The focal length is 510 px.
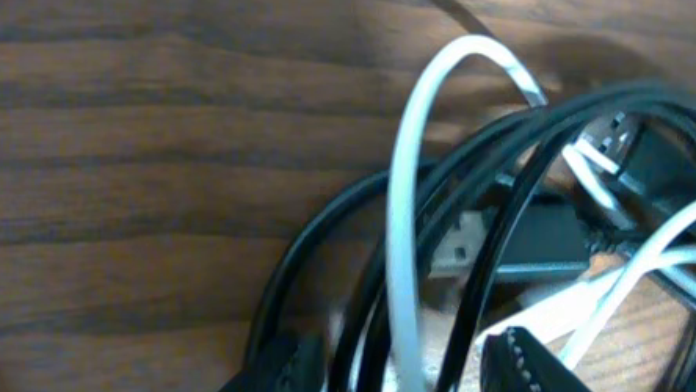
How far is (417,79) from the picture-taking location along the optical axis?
0.100m

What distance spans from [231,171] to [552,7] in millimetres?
76

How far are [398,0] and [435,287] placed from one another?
2.31 inches

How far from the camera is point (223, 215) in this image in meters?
0.094

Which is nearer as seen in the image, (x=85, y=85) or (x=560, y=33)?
(x=85, y=85)

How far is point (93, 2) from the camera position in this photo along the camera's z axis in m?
0.083

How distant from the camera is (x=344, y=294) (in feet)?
0.336

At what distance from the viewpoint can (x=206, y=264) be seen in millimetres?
94

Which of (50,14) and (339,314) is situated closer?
(50,14)

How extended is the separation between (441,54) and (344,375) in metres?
0.065

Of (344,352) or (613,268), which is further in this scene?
(613,268)

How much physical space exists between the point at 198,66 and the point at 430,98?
0.043 metres

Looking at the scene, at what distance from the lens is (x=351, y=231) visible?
101mm

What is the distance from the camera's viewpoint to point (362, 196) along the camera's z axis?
9.9 centimetres

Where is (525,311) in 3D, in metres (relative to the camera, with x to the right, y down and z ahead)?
(0.041, 0.026, 0.113)

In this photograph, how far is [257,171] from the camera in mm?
94

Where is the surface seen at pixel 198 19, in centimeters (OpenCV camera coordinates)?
(-2.5, -3.0, 8.7)

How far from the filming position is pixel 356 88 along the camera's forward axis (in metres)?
0.097

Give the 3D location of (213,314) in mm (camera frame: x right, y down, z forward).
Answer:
(-24, 21, 96)

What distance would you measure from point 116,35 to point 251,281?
0.155 ft

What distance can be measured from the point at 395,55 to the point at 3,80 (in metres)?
0.064
